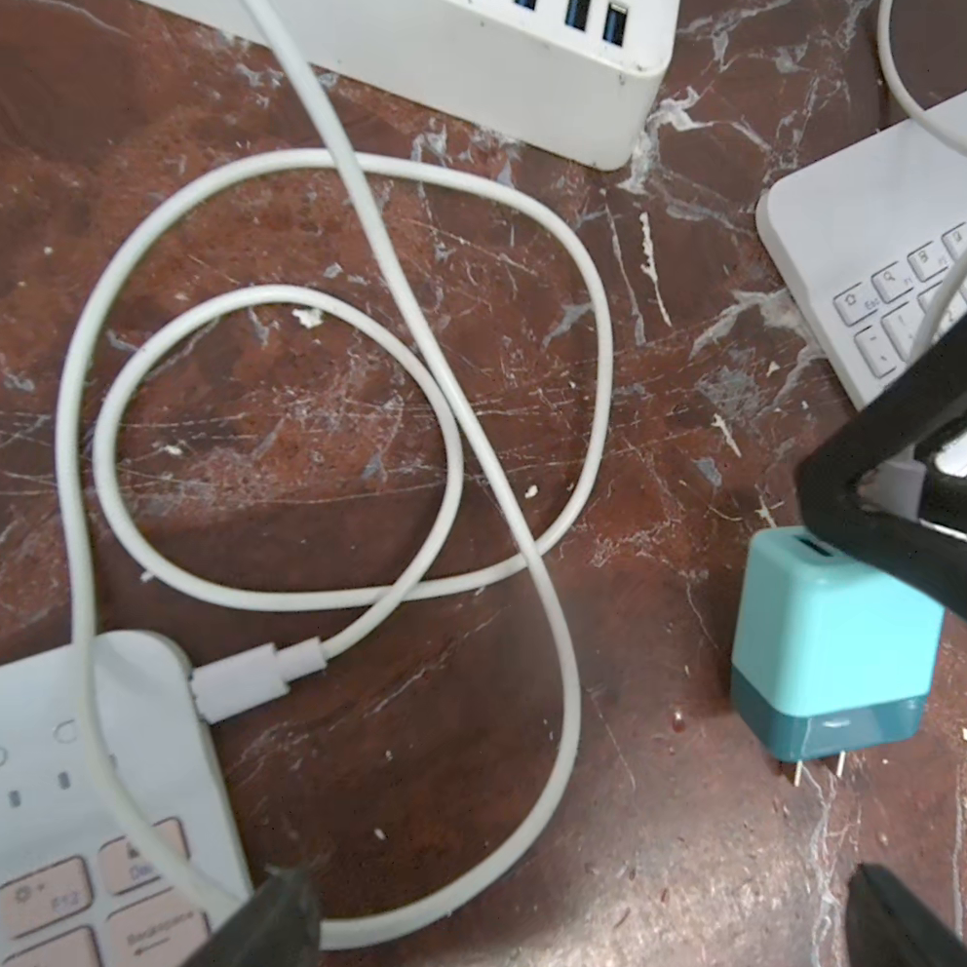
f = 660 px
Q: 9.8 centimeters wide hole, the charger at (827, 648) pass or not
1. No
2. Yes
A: 2.
